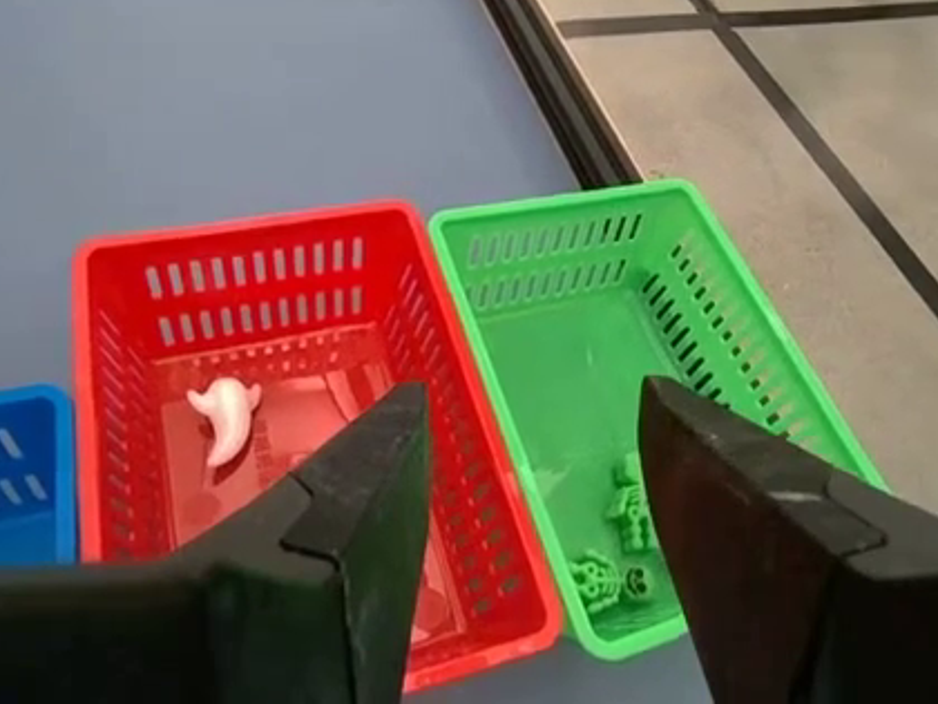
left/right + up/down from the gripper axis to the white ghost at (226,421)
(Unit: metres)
left 0.091m and down 0.070m
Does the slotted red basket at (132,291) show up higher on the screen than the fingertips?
yes
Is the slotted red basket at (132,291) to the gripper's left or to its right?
left
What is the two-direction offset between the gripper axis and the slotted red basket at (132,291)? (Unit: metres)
left 0.120m and down 0.026m
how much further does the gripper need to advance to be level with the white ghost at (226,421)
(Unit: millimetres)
approx. 123mm
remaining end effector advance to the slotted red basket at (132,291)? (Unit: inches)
approx. 5.2in
